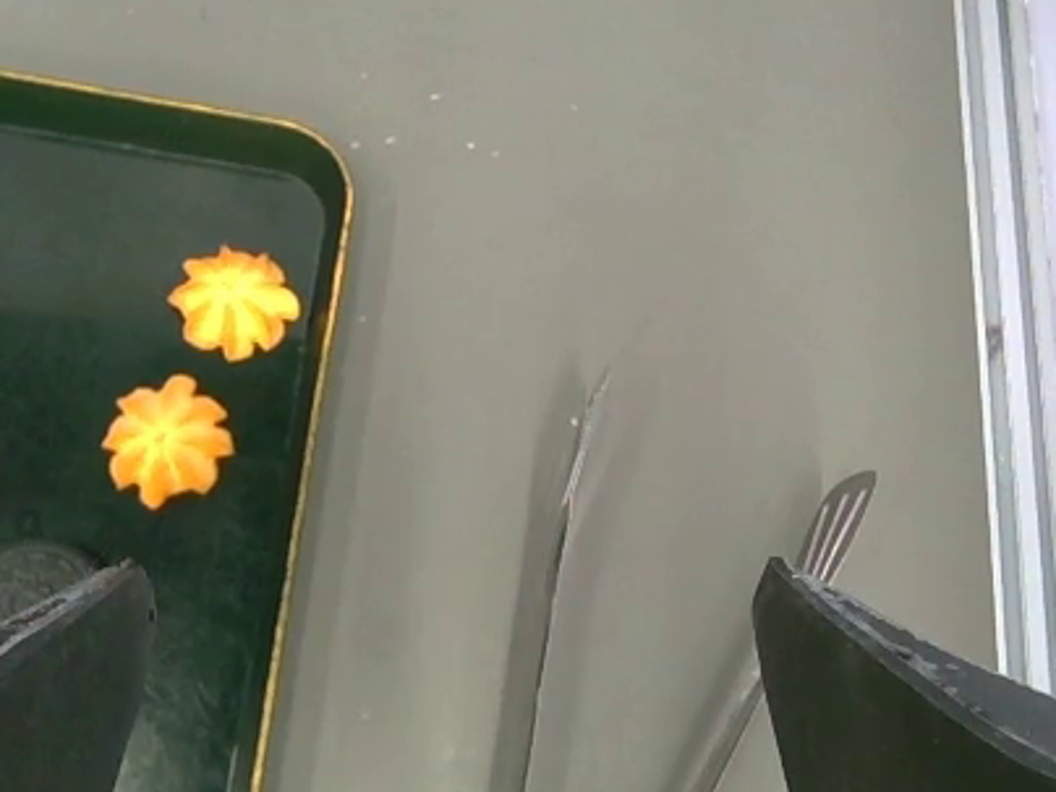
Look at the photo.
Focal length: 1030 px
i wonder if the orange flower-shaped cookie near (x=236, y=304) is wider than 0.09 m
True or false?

False

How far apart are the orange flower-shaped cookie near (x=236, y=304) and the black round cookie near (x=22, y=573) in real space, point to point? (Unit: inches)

4.6 in

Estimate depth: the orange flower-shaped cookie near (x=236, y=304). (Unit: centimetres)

36.9 cm

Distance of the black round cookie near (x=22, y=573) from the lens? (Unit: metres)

0.332 m

